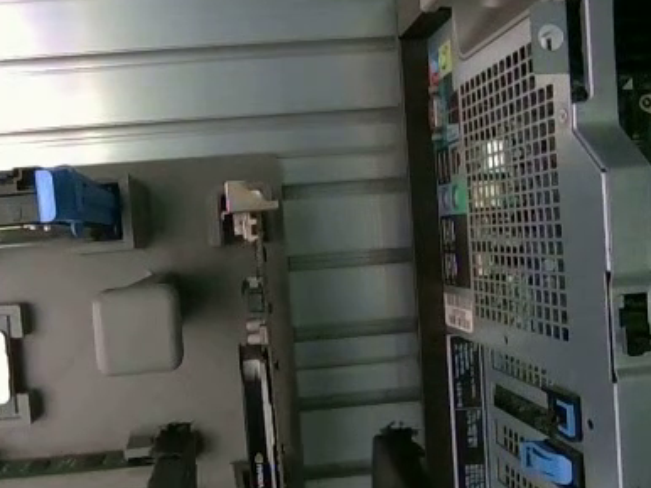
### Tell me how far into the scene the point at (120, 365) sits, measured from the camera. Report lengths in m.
Approximately 0.217 m

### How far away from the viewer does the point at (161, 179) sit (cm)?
Approximately 35.6 cm

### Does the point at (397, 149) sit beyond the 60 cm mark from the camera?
No

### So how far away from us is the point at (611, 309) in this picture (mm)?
Approximately 221 mm

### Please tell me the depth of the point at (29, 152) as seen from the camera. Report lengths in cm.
Approximately 35.0 cm

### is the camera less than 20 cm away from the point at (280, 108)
No

